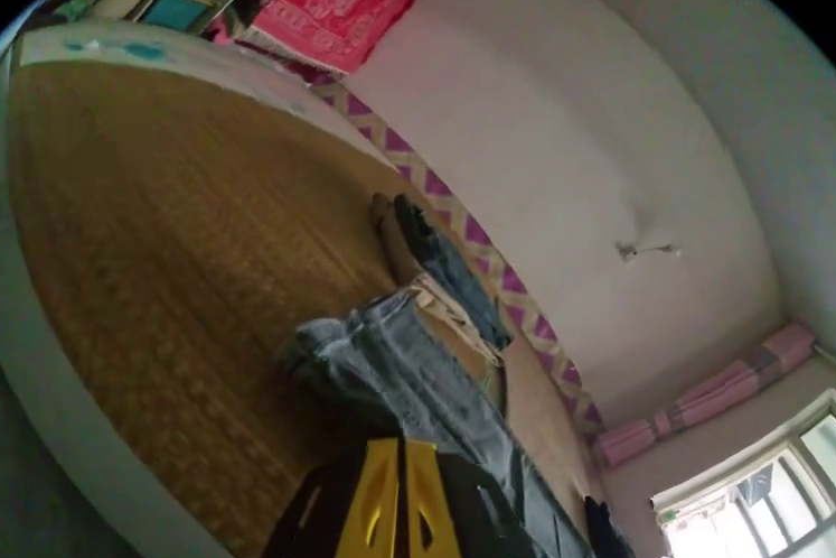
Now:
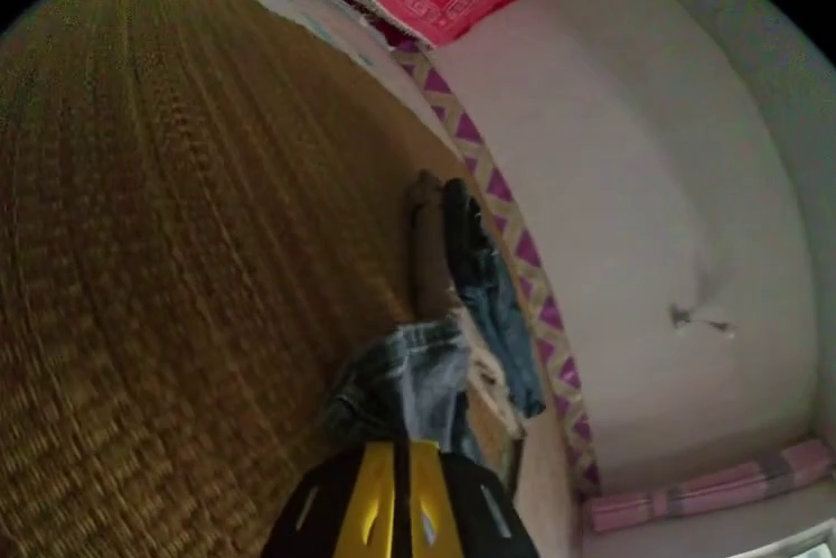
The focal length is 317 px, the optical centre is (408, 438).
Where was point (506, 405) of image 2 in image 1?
[479, 340]
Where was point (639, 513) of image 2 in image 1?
[646, 437]
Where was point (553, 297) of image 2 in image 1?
[509, 267]
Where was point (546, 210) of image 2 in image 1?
[481, 192]
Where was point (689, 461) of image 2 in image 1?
[678, 377]
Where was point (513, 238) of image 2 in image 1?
[460, 225]
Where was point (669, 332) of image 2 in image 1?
[621, 267]
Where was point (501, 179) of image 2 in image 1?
[437, 178]
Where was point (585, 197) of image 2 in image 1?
[512, 171]
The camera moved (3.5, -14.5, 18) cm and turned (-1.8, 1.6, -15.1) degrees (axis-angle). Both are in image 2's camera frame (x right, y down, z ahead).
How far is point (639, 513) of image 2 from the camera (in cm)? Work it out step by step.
Same point in image 1: (646, 437)
Lens distortion: too large to triangulate
Depth by eye ≈ 187.6 cm
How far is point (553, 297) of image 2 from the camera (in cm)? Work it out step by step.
Same point in image 1: (509, 267)
Lens distortion: too large to triangulate
Depth by eye ≈ 173.0 cm
